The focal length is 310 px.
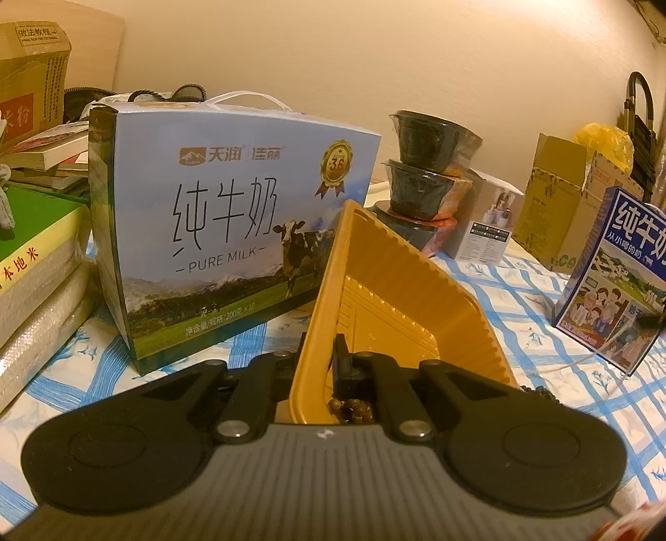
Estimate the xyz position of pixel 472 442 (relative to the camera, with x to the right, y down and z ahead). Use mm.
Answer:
(28, 34, 47)

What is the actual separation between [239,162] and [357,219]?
14.6 centimetres

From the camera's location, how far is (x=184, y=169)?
17.3cm

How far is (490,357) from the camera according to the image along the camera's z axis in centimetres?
28.4

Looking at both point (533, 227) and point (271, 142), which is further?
point (533, 227)

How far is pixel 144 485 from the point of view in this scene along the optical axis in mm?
34

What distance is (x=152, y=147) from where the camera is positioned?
0.492 feet

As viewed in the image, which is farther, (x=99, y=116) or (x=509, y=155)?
(x=509, y=155)

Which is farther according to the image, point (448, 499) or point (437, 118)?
point (437, 118)

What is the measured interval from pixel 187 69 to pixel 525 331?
1.25 meters

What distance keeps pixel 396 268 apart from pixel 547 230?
78.3 centimetres

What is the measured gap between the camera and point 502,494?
0.106 feet

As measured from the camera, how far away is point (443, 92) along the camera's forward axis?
39.04 inches

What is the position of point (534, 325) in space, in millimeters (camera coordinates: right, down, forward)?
(360, 107, 434)

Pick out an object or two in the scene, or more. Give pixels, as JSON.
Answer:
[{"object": "brown beads", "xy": [349, 410]}]

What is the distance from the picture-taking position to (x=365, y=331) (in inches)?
11.44

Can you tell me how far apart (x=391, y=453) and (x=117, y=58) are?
4.609 feet

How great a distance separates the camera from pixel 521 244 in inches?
36.13
